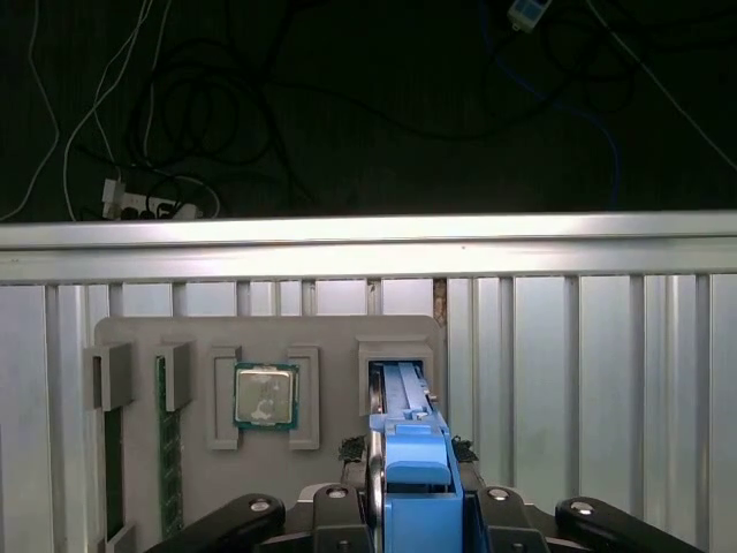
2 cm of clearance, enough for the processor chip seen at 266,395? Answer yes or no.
No.

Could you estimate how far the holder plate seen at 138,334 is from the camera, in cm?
26.7 cm.

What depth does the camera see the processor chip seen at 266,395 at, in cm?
25.5 cm.

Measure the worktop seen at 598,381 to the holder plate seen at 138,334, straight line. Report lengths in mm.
276 mm.

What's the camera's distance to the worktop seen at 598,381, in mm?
273 mm.

